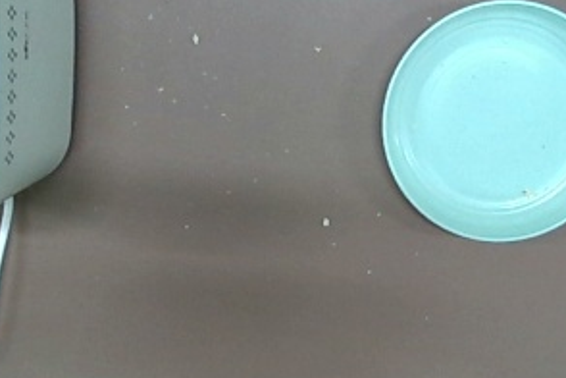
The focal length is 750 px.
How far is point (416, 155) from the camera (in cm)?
61.7
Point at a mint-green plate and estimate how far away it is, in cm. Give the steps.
Location: (505, 110)
Endpoints: (504, 0), (504, 240)
Size in the image = 240 - 0 = 240 px
True size ≈ 19.7 cm
Depth = focal length * true size / size in the image = 750 * 19.7 / 240 = 61.6 cm
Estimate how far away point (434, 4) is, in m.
0.61
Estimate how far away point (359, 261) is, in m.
0.64
